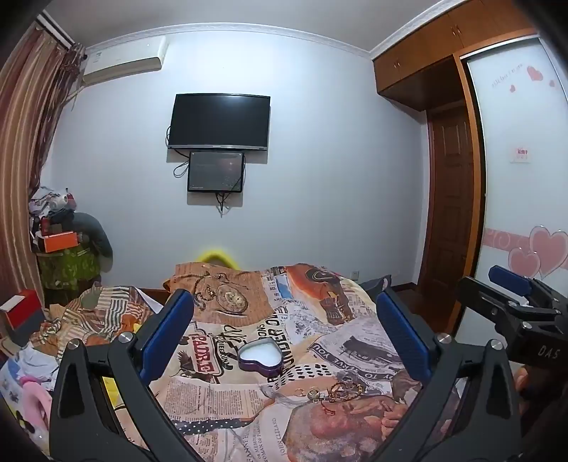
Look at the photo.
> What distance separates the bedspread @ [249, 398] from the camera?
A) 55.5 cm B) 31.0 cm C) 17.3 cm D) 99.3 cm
B)
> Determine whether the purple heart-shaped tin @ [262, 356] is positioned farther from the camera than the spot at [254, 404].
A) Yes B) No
A)
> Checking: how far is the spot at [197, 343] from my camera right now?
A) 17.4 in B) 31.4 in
A)
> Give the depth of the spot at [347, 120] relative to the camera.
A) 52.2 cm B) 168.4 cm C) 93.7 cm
B)
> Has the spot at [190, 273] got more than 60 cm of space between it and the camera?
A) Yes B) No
A)
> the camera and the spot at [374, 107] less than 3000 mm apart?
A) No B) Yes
B)
